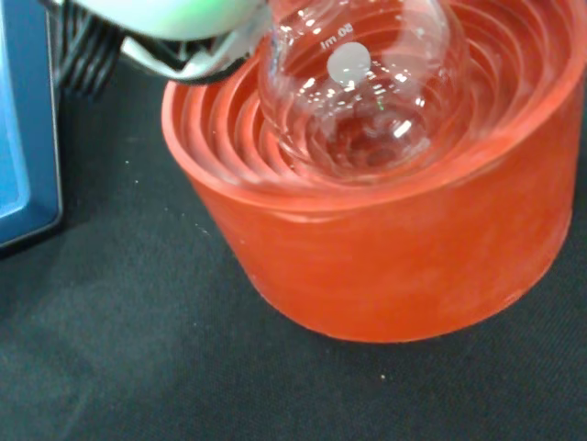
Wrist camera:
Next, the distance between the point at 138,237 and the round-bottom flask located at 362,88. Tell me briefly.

Straight line: 91 millimetres.

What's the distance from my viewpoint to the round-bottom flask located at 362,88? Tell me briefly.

Maybe 125 millimetres.

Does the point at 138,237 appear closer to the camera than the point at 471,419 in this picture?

no

